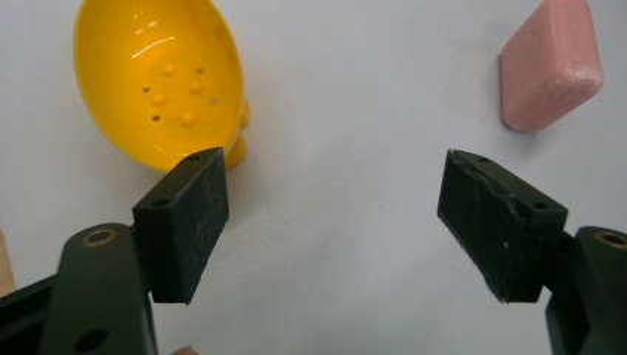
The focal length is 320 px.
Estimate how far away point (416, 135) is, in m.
0.21
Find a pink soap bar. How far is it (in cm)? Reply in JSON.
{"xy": [552, 67], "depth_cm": 18.7}
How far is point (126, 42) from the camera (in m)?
0.17
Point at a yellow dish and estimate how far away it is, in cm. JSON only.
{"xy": [158, 82], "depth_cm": 18.1}
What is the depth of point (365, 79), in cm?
22.9
